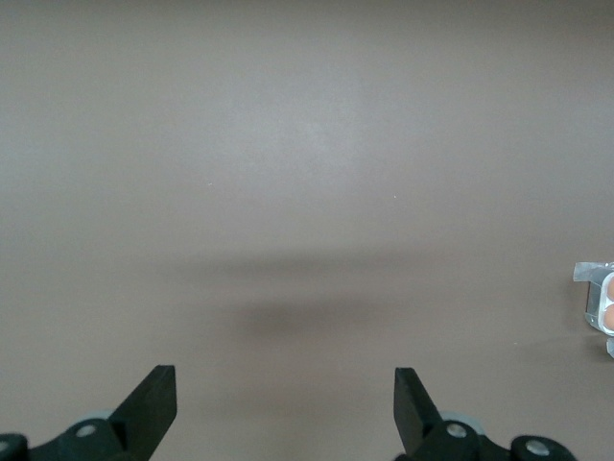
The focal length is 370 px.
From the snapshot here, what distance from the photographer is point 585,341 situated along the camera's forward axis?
1.947 ft

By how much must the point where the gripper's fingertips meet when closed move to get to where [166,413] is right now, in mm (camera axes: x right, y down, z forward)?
(-45, 7, -22)

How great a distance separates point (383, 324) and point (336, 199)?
20.8 centimetres

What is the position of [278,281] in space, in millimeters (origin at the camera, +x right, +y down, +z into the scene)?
(-48, 72, 570)

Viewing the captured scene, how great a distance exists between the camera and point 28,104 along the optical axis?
1.737 ft

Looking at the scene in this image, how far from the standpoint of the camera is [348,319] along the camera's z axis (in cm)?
57.9

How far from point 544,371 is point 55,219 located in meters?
0.800

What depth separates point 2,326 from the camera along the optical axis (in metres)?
0.568

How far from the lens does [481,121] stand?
1.798ft

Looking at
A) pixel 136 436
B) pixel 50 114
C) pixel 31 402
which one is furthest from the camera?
pixel 31 402

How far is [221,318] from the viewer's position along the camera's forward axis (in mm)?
574

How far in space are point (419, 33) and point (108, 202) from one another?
517 mm

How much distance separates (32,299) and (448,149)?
2.200ft

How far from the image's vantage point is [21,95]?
52.8 centimetres

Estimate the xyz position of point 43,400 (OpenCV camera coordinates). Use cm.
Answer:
(-42.1, 26.3, 58.3)

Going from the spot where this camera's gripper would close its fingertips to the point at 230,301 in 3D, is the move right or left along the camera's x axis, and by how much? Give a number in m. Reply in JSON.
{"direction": "left", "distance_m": 0.111}

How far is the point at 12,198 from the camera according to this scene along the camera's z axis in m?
0.545

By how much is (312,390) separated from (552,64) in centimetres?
61.2

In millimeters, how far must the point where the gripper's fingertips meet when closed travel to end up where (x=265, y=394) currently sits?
472

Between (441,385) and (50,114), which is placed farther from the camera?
(441,385)

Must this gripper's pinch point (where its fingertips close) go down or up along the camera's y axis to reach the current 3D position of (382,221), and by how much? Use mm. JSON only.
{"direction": "up", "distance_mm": 82}

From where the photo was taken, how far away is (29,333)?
0.570 m

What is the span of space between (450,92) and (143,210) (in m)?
0.486

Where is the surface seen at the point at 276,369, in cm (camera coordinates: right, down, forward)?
(-5.2, 21.2, 58.6)

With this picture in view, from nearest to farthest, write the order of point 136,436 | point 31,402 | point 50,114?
1. point 136,436
2. point 50,114
3. point 31,402

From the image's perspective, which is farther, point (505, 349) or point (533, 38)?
point (505, 349)
